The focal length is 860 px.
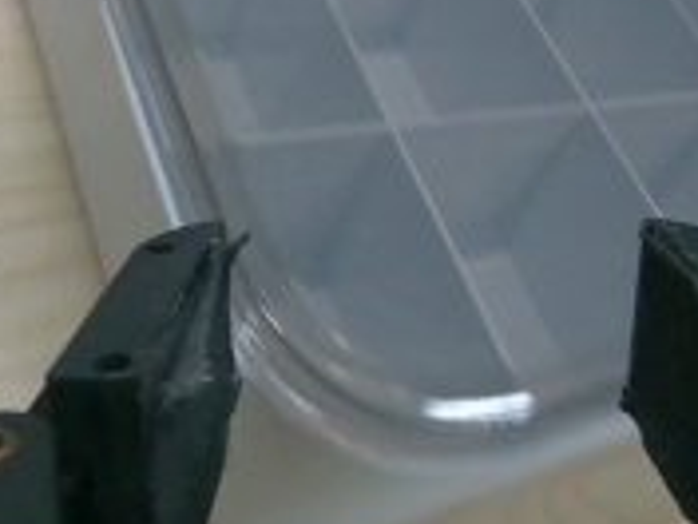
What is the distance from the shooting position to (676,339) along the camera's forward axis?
0.089 metres

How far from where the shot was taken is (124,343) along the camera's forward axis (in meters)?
0.076

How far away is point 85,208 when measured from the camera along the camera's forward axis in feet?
0.727

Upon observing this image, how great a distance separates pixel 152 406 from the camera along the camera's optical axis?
7.3 centimetres

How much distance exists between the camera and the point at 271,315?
121mm

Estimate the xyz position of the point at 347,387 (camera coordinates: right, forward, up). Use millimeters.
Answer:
(0, 132, -19)

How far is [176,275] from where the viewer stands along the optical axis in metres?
0.087

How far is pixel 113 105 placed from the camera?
180 mm

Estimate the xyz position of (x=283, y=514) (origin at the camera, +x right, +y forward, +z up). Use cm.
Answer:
(-1.2, 16.8, -4.8)

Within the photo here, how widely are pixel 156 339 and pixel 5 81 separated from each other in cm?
18.4

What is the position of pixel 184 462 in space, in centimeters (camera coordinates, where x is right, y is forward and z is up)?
(-1.5, 8.0, -1.8)

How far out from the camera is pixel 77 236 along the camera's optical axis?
0.218 m

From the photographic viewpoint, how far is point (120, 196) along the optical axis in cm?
18.7

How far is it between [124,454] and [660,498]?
8.21 inches
